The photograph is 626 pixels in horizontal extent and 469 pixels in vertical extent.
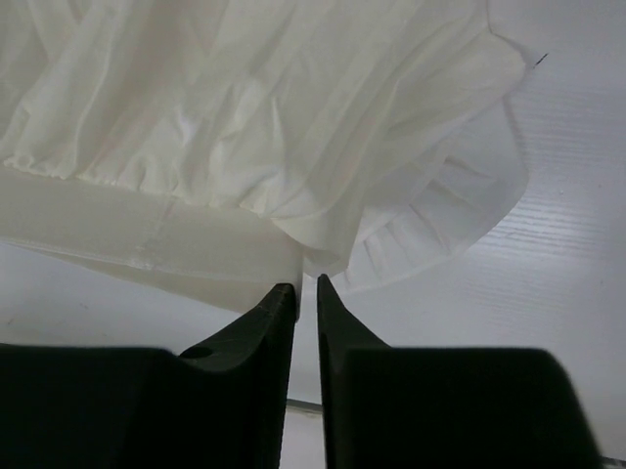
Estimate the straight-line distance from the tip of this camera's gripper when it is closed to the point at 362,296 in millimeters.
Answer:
184

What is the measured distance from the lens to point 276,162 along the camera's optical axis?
0.250 metres

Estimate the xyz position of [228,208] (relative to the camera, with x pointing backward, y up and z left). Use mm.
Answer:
(-276, 17, 67)

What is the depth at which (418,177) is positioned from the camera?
261 mm

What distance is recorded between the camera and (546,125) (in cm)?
23.6

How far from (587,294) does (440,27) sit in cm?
22.5

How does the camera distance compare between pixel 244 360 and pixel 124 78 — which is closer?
pixel 244 360

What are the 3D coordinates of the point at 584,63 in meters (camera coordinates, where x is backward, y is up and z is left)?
(-0.217, 0.096, -0.150)

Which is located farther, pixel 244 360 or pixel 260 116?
pixel 260 116

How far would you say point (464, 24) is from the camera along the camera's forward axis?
21.4 cm

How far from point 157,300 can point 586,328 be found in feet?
1.232

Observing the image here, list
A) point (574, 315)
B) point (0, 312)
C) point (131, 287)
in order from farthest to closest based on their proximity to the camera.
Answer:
1. point (0, 312)
2. point (131, 287)
3. point (574, 315)

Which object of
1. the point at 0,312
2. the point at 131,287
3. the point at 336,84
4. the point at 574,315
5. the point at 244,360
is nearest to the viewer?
the point at 244,360

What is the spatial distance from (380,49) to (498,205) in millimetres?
133

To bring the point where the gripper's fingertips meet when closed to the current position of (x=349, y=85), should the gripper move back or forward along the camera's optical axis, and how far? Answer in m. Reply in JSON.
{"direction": "forward", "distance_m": 0.080}

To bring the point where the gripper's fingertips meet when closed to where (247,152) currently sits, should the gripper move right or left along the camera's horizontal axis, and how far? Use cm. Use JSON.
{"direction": "left", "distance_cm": 4.3}

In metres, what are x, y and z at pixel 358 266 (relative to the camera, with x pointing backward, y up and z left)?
(-0.310, -0.028, -0.029)

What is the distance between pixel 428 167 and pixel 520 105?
6.5 centimetres

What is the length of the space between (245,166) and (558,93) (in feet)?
0.650

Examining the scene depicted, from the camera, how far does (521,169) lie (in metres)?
0.252

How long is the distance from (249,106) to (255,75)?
0.019 meters

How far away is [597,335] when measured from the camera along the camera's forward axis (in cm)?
30.8

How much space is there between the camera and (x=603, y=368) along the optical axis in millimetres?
324

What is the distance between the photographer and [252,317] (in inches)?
3.94

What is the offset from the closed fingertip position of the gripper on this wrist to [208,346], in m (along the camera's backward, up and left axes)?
(0.069, -0.005, 0.018)

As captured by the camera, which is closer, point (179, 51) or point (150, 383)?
point (150, 383)

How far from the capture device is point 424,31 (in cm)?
21.6
